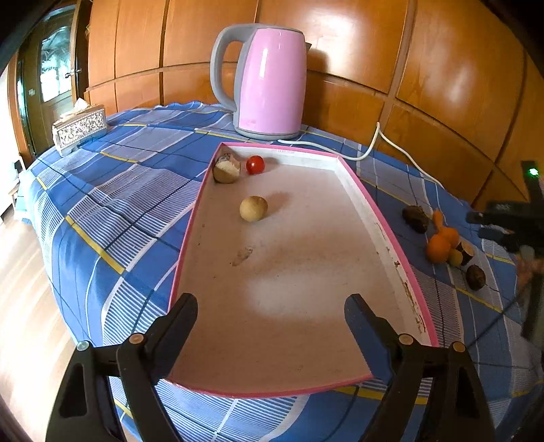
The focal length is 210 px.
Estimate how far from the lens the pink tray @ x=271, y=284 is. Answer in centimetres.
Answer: Around 16.0 cm.
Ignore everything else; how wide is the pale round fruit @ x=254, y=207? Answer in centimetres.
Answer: Approximately 2.6 cm.
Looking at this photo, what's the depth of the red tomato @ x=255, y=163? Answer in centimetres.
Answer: It's roughly 26.0 cm from the lens.
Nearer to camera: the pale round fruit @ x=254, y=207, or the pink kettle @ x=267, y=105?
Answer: The pale round fruit is the nearer one.
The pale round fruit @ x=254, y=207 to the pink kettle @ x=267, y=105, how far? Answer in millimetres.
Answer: roughly 251 mm
